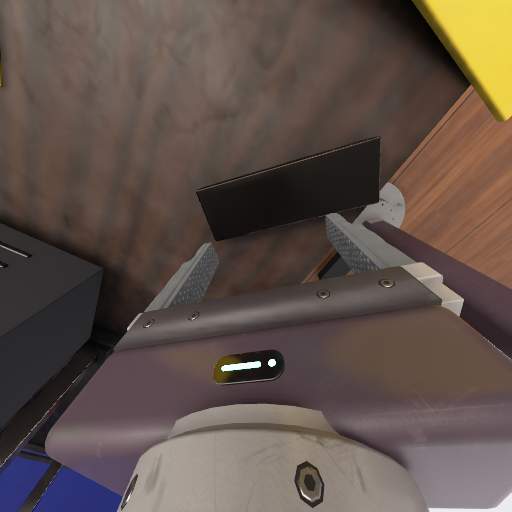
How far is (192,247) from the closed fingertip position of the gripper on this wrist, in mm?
119

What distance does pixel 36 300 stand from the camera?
0.181 m

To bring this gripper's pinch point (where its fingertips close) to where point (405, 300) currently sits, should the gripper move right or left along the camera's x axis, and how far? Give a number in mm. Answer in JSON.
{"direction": "right", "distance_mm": 32}

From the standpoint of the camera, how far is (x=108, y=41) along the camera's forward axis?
0.163m

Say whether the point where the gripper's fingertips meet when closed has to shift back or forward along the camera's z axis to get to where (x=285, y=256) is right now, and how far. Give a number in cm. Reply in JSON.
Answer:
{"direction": "forward", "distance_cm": 6.7}

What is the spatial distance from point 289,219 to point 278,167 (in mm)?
53

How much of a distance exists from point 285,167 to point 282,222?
0.054m

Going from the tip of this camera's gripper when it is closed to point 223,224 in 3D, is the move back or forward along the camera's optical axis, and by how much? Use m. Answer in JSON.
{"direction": "forward", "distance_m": 0.024}

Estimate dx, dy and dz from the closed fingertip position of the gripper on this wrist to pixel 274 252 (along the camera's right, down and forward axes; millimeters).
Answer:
(12, 11, 65)

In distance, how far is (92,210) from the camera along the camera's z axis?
0.236 metres

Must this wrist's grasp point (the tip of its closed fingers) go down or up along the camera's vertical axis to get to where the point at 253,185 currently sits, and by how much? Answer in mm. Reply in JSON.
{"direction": "up", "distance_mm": 55}

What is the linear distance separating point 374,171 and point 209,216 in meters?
0.169

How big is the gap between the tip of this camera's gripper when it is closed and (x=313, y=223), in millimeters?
77

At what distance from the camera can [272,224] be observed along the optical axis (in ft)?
0.676

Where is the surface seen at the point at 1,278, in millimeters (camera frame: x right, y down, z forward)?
(-246, 22, 181)

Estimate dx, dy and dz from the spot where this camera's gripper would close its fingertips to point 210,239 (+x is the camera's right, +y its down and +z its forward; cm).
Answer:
(-7.2, -0.6, 6.1)

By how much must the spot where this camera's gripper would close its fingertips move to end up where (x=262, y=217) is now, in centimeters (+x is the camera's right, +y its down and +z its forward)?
(-0.5, -2.6, 1.8)

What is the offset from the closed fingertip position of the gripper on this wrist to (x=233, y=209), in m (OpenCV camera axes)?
(-0.036, -0.034, 0.016)

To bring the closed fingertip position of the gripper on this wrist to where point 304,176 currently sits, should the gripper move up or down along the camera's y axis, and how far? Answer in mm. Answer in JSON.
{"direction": "up", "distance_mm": 62}

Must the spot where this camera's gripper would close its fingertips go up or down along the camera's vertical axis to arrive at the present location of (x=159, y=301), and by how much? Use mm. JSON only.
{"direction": "down", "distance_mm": 43}
